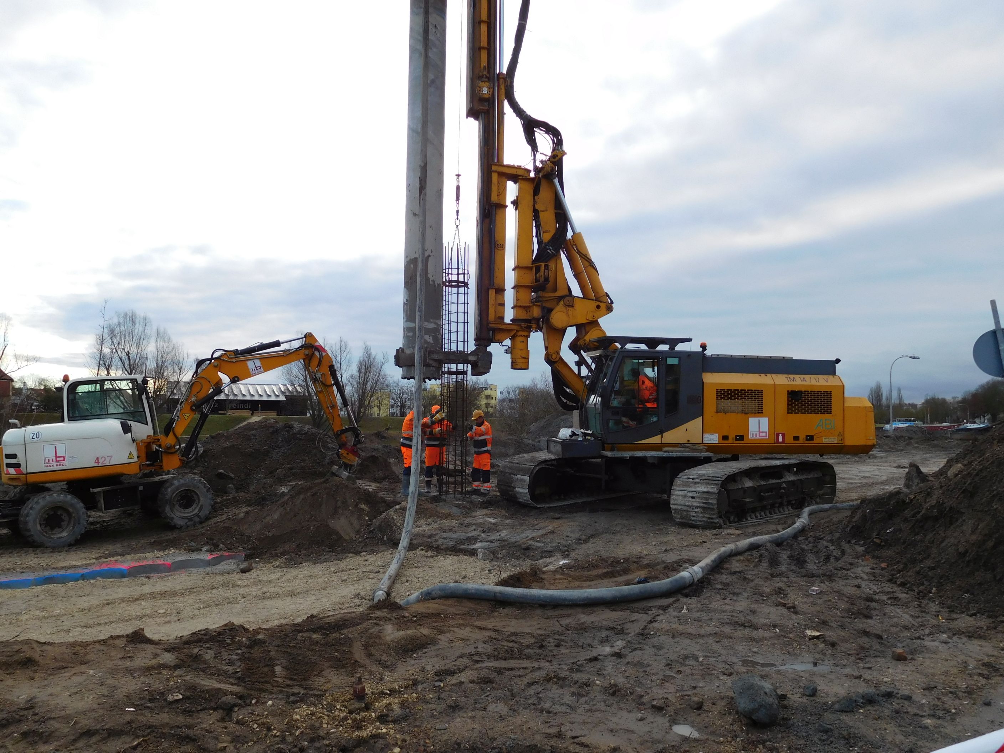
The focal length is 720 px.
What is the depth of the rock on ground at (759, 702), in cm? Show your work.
Opposite edges: (756, 675), (756, 723)
Physical span ~ 26.4 cm
Apparent span = 723 - 675 = 48 px
Distance from the camera = focal length * physical span / apparent span = 720 * 26.4 / 48 = 396.0 cm
